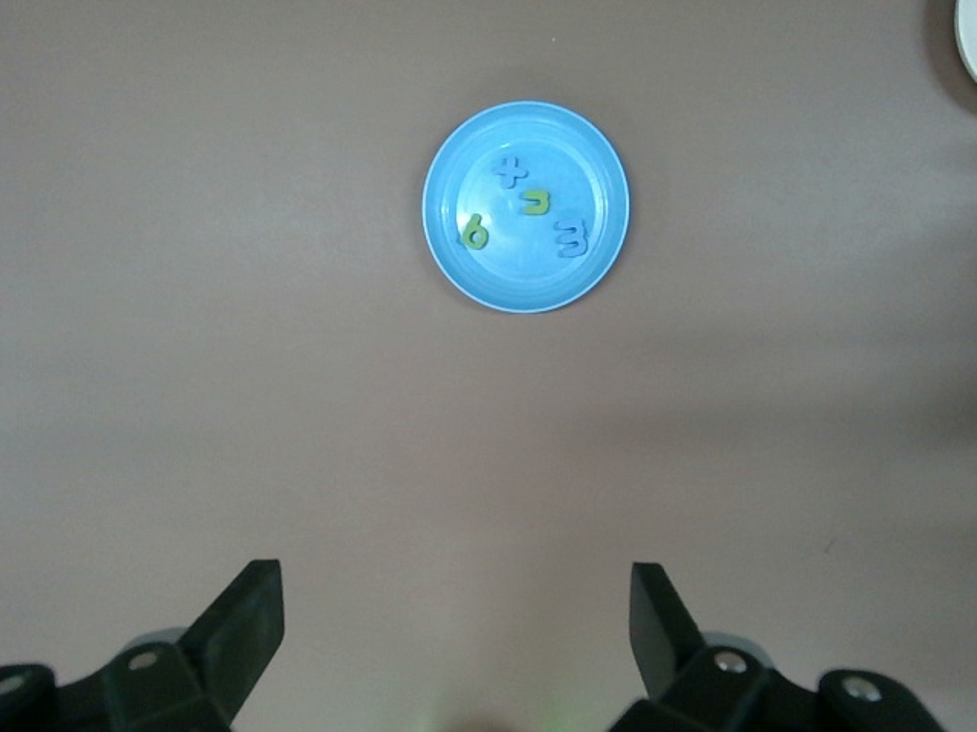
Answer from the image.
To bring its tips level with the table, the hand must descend forty-six centimetres.
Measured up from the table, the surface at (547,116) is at two centimetres.
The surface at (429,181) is two centimetres above the table.
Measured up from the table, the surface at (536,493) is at zero centimetres.
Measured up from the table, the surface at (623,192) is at two centimetres.
